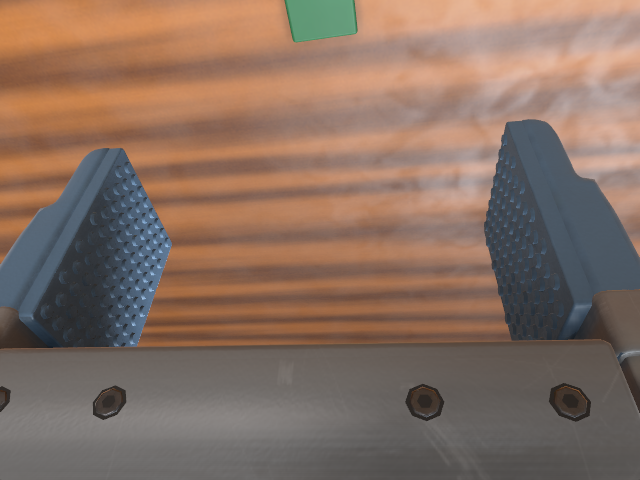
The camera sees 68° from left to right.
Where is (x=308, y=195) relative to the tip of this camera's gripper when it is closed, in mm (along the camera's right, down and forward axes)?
(-7, -21, 237)

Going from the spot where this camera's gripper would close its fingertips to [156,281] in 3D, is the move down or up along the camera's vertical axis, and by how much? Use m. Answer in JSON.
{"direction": "down", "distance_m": 0.026}

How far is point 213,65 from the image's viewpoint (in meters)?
0.292

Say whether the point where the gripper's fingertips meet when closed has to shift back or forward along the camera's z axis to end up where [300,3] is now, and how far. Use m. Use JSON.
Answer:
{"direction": "forward", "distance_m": 0.128}

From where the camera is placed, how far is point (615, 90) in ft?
0.956

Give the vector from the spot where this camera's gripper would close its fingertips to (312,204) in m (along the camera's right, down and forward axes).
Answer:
(-0.004, -0.015, 0.244)

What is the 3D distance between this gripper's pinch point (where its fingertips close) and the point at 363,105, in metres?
0.194

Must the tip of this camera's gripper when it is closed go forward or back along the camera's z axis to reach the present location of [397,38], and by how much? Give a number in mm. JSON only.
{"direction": "forward", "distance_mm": 143}

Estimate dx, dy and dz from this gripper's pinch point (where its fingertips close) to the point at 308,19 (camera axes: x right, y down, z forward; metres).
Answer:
(-0.005, -0.110, 0.134)

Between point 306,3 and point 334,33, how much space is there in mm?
22

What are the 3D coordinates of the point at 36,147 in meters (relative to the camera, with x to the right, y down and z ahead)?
(-0.207, -0.068, 0.346)

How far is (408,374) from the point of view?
0.209 feet

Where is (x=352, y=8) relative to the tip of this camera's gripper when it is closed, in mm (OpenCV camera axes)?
(19, -113, 128)

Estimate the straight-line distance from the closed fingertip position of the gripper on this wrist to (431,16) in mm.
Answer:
185

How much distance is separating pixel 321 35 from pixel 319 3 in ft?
0.058

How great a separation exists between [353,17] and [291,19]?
3.5 centimetres

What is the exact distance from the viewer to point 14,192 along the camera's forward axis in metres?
0.381

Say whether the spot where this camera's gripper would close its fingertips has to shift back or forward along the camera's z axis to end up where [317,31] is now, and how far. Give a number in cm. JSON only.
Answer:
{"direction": "forward", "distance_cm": 13.8}

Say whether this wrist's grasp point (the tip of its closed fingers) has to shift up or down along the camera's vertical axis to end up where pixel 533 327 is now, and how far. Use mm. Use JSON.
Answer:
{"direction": "down", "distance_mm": 31}

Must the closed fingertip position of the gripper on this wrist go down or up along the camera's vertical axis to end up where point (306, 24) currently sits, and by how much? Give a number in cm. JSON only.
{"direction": "up", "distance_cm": 10.8}
